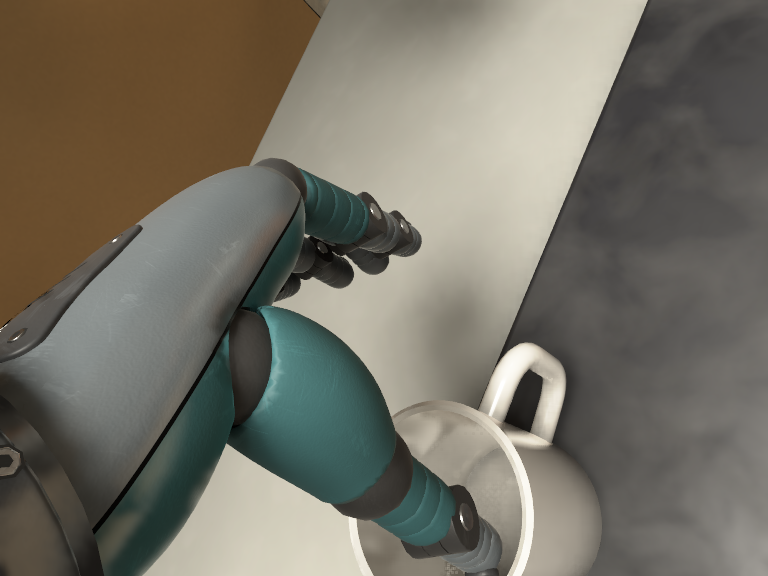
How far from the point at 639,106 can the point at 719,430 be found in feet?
0.61

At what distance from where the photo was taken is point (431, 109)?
43.9 cm

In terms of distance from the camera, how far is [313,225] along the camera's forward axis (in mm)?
154

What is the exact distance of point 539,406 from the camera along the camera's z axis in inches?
10.25

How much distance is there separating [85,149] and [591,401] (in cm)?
89.3

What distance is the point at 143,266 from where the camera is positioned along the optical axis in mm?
93

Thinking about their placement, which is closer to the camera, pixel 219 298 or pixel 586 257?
pixel 219 298

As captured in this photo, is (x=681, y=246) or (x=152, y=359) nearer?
(x=152, y=359)

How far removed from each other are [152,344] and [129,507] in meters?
0.02

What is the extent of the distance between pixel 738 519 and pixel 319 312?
11.82 inches

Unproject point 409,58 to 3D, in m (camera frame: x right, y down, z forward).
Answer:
(0.023, -0.204, 0.479)

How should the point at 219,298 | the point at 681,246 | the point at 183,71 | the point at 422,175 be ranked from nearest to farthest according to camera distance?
1. the point at 219,298
2. the point at 681,246
3. the point at 422,175
4. the point at 183,71

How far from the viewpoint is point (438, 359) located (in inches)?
13.93

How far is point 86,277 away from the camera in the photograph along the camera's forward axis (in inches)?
3.63

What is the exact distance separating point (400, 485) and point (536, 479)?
0.298 feet

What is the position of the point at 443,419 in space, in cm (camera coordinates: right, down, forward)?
(2.6, 5.7, 23.2)

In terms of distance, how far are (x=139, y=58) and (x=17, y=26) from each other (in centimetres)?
17.3

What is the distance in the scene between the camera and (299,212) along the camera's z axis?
129 mm

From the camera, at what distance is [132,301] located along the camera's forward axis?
86 mm

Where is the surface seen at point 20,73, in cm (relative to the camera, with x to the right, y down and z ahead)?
(-53.6, -31.6, 79.3)

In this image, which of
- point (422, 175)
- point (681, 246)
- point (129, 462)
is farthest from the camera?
point (422, 175)

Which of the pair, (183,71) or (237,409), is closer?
(237,409)

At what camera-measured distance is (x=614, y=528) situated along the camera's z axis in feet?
0.82
